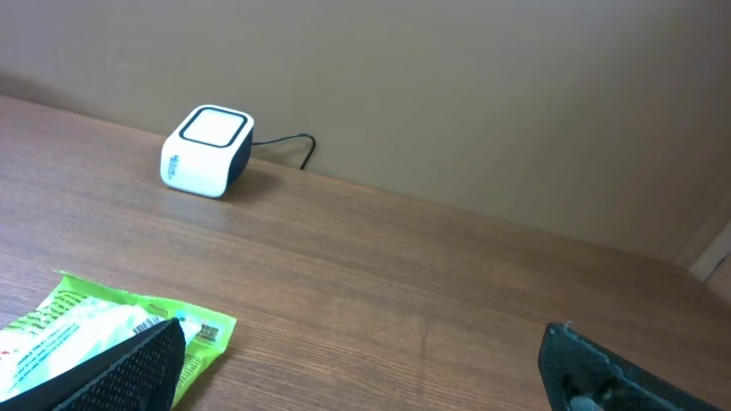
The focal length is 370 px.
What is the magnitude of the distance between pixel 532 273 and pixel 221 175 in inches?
16.87

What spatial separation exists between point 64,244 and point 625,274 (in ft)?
2.333

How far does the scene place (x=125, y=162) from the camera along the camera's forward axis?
0.515 m

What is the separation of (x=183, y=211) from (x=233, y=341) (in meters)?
0.210

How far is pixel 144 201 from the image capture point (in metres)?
0.444

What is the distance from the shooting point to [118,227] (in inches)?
15.35

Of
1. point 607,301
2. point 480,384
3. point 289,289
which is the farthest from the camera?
point 607,301

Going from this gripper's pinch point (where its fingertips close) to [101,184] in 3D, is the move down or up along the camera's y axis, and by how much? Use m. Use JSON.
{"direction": "up", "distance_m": 0.059}

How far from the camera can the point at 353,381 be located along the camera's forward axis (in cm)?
28.8

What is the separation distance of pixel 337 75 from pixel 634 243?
565 mm

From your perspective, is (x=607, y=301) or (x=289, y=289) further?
(x=607, y=301)

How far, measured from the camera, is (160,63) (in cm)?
58.4

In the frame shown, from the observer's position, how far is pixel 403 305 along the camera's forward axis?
1.249 ft

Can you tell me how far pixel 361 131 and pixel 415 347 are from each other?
36.1 cm

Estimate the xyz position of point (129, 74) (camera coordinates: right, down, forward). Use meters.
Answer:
(-0.378, -0.211, 0.597)

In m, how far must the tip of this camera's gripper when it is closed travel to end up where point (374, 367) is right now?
0.232

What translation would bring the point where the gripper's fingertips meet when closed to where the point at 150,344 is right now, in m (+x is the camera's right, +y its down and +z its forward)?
(-0.046, -0.004, -0.015)

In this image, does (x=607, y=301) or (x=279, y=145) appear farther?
(x=279, y=145)

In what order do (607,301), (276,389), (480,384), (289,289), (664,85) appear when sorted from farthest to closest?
(664,85) → (607,301) → (289,289) → (480,384) → (276,389)

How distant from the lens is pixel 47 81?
618mm

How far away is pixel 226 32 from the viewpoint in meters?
0.553

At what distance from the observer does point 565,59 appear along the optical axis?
0.517 metres

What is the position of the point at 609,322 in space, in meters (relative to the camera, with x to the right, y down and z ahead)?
(0.291, 0.140, 0.433)

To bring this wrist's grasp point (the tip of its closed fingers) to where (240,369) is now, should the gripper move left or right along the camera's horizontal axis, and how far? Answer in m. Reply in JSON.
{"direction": "left", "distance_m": 0.091}

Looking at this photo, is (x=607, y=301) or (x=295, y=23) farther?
(x=295, y=23)

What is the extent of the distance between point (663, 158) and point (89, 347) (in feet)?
2.380

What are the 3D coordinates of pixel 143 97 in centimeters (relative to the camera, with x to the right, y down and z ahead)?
(-36.3, -17.7, 61.1)
